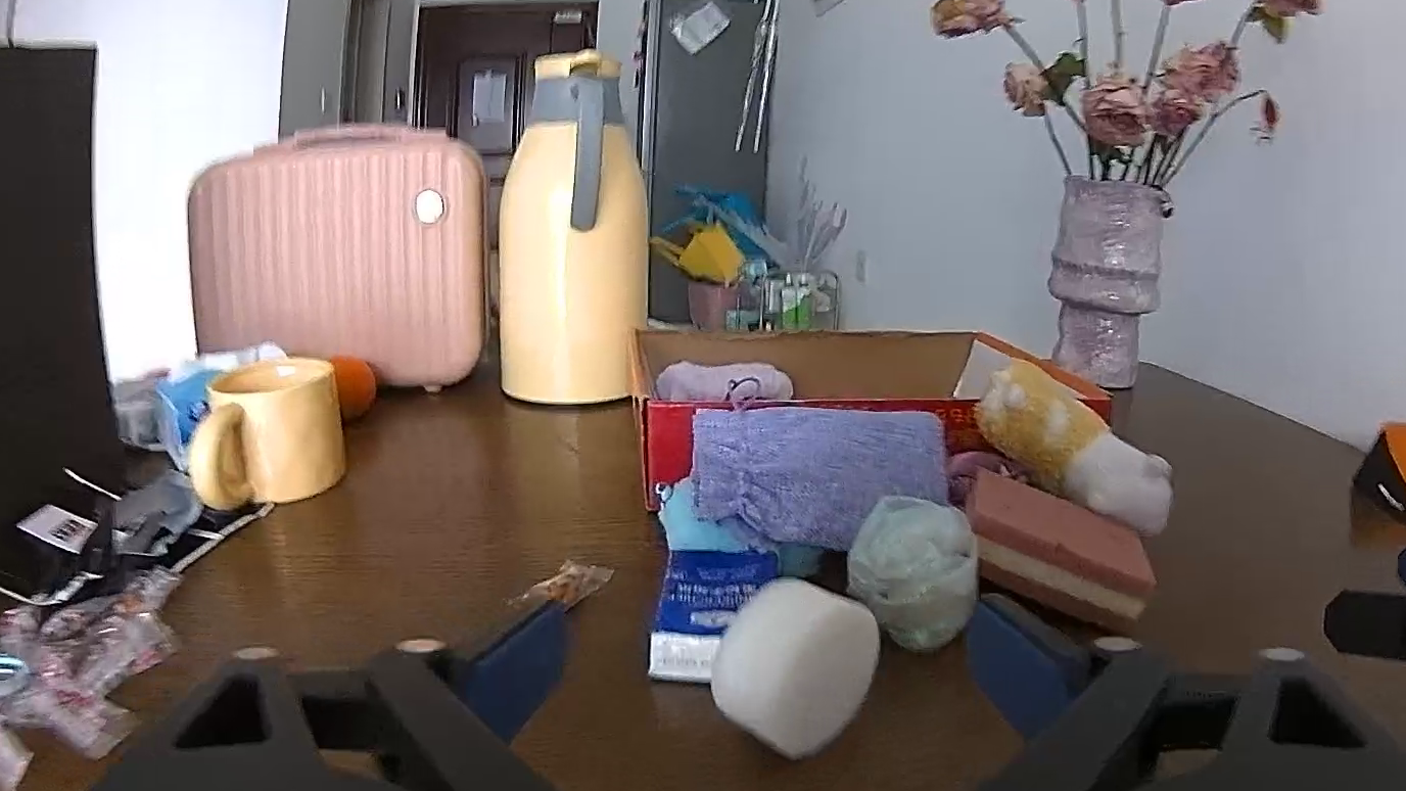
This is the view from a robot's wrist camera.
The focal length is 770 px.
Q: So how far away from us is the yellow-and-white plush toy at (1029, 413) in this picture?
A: The distance from the camera to the yellow-and-white plush toy at (1029, 413) is 42 centimeters.
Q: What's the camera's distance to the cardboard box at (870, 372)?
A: The camera is separated from the cardboard box at (870, 372) by 70 centimeters.
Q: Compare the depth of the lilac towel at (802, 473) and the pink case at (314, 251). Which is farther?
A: Given the lilac towel at (802, 473) and the pink case at (314, 251), the farther one from the lens is the pink case.
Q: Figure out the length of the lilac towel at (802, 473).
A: The length of the lilac towel at (802, 473) is about 13 centimeters.
